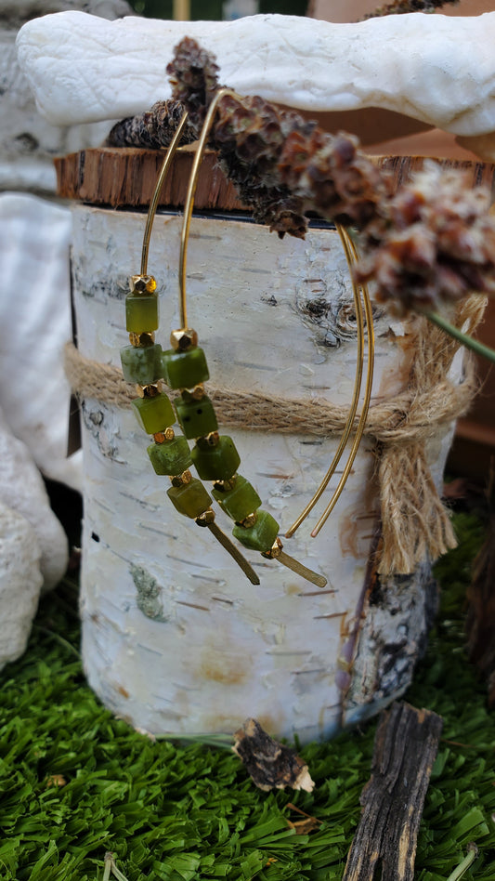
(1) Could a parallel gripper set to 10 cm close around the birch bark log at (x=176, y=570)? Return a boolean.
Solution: True
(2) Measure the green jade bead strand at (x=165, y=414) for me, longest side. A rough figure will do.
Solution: 4 cm
